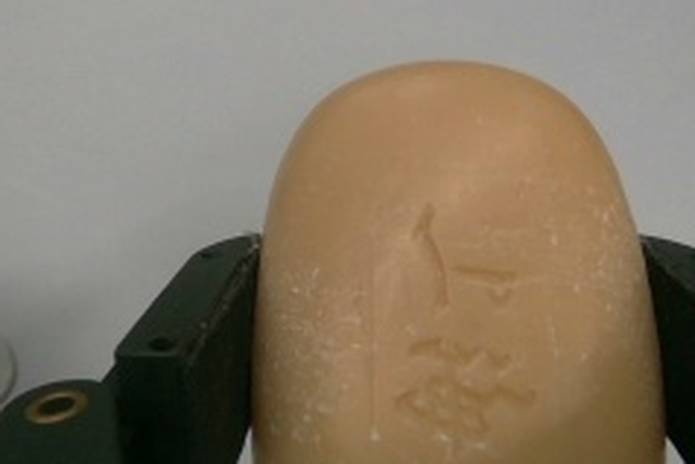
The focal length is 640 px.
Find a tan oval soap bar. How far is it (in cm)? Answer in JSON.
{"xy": [459, 398], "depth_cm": 7.1}
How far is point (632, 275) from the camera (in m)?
0.082
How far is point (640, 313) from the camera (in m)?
0.081
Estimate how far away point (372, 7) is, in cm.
28.1
